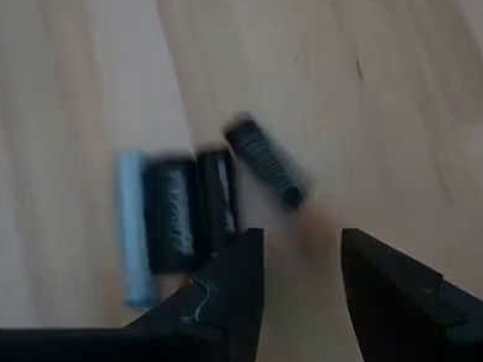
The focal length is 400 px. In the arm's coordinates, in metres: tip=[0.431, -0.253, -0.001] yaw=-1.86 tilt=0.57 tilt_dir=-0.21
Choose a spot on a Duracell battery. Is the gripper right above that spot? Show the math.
Duracell battery: pixel (221, 231)
Where the gripper would land: (299, 245)
Offset right in the image ≈ -0.021 m
Offset up in the image ≈ 0.003 m
Image right, in the arm's axes = (cos(yaw), sin(yaw)) = (cos(-1.86), sin(-1.86)) = (-0.285, -0.958)
Image up, in the arm's axes = (-sin(yaw), cos(yaw)) = (0.958, -0.285)
Move = offset right * image right + offset up * image up = -0.021 * (-0.285, -0.958) + 0.003 * (0.958, -0.285) = (0.009, 0.019) m
New position = tip + move = (0.431, -0.253) + (0.009, 0.019) = (0.440, -0.234) m
Distance to move = sqrt(0.009^2 + 0.019^2) = 0.021 m
Lined up (within 0.02 m)? 0.021 >= 0.02, so no
